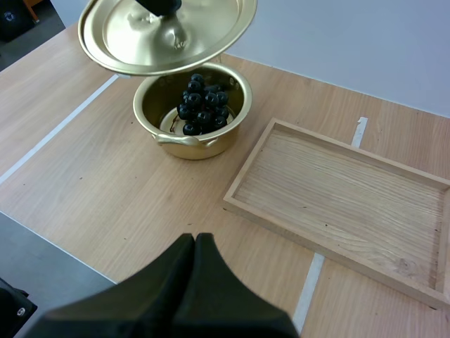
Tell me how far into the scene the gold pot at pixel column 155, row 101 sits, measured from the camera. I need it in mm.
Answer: 425 mm
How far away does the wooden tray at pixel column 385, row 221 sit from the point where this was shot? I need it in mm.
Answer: 339 mm
